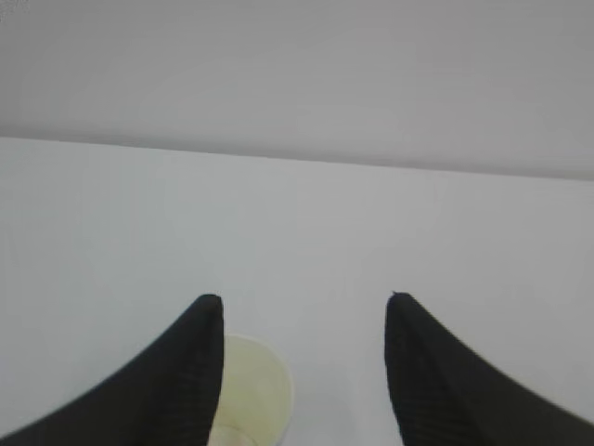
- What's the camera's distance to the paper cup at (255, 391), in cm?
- approx. 25.3 cm
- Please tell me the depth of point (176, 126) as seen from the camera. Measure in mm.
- approx. 552 mm
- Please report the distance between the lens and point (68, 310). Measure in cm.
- approx. 34.6 cm
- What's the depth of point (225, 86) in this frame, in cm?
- approx. 51.7 cm
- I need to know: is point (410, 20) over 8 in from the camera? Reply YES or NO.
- YES
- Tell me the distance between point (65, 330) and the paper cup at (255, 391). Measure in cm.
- approx. 16.5 cm
